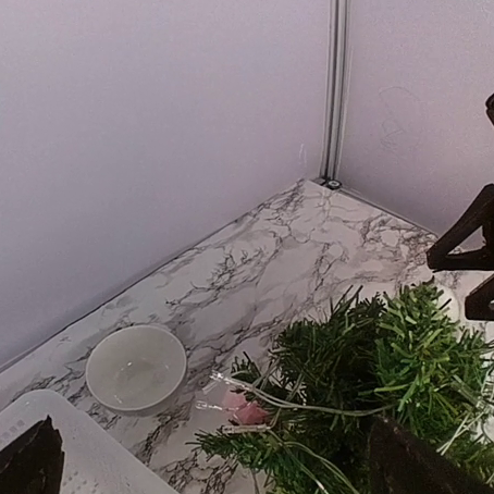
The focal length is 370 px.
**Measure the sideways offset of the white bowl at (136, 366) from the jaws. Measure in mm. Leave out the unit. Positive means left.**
94

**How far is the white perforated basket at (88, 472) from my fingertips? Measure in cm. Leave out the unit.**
35.5

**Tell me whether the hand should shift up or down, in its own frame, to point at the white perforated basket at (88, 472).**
down

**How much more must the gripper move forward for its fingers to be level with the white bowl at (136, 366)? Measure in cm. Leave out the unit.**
27.8

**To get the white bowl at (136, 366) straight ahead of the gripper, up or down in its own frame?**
down

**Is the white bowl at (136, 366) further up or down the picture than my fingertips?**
up

